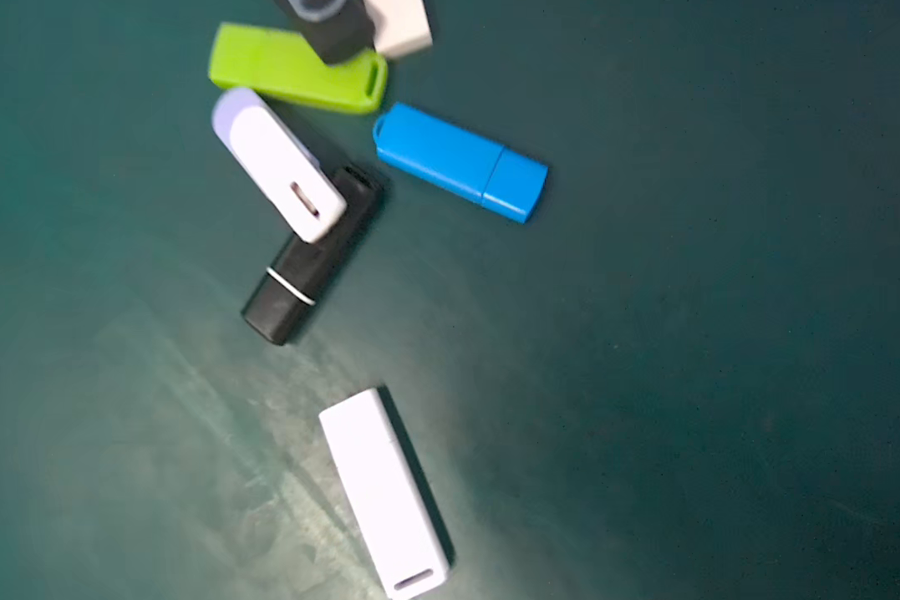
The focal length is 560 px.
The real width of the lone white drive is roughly 2 centimetres.
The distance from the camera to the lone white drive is 17 centimetres.
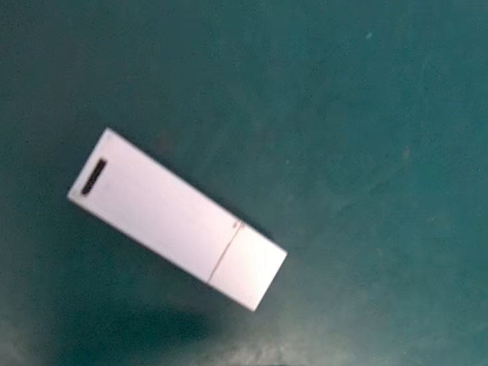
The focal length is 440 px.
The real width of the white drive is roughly 2 centimetres.
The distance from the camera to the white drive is 11 centimetres.
